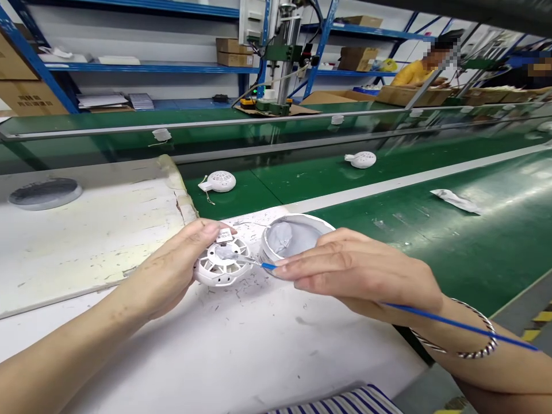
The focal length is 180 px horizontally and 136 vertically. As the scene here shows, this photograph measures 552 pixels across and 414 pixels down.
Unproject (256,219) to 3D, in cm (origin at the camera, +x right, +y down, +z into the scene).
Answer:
(-3.9, 3.1, 35.0)

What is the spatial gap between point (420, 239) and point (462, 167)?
457mm

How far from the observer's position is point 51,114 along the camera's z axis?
4.190ft

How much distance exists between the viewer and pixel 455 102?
1.576m

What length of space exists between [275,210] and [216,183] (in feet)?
0.497

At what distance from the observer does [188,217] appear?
0.962ft

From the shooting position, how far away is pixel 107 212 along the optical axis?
0.956ft

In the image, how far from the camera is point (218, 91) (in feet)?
7.272

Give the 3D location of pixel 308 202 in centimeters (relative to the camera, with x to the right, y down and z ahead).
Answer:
(7.0, -1.2, 42.2)

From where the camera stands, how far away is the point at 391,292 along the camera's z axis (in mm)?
94

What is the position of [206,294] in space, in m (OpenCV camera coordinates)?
(-0.095, 0.158, 0.235)

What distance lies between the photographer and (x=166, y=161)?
438 millimetres

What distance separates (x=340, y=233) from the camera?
0.487 feet

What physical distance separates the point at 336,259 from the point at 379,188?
0.470 metres

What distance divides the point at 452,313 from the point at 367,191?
38.3 centimetres

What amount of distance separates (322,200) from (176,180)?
334 millimetres

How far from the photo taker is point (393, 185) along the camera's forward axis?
0.541 meters
